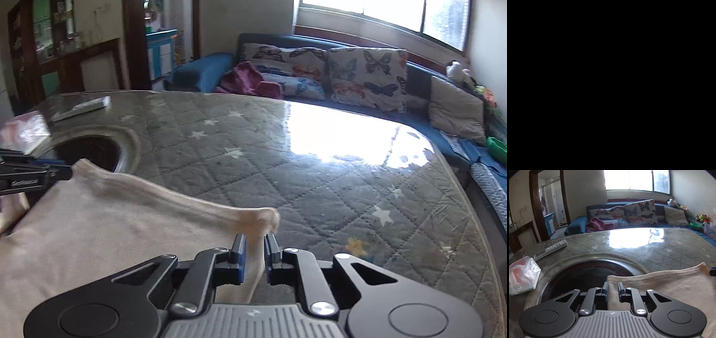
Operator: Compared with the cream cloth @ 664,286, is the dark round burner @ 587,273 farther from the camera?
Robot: Yep
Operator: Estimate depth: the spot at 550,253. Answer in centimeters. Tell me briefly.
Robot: 31.9 cm.
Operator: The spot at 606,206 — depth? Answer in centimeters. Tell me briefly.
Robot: Somewhere near 151.3 cm.
